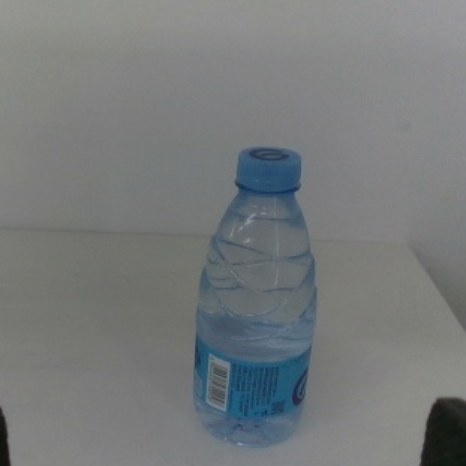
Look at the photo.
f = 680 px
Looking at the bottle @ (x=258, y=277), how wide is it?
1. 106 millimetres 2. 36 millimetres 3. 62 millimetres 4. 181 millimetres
3. 62 millimetres
